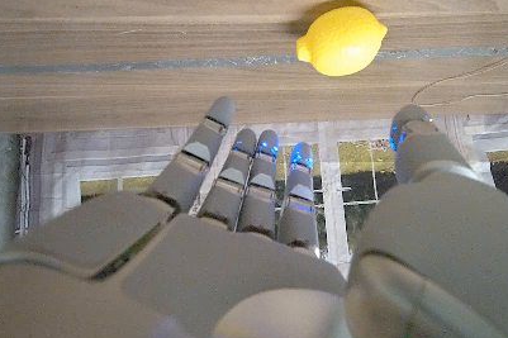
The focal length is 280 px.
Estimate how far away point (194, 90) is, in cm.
43.9
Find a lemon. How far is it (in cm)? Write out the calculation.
Position in the image: (342, 39)
Edges: (316, 20), (369, 64)
Apparent span = sqrt((369 - 316)**2 + (64 - 20)**2) = 69 px
Actual span ~ 6.6 cm
Depth = focal length * actual span / apparent span = 280 * 6.6 / 69 = 26.8 cm
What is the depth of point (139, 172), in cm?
59.7
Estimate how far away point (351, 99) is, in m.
0.508
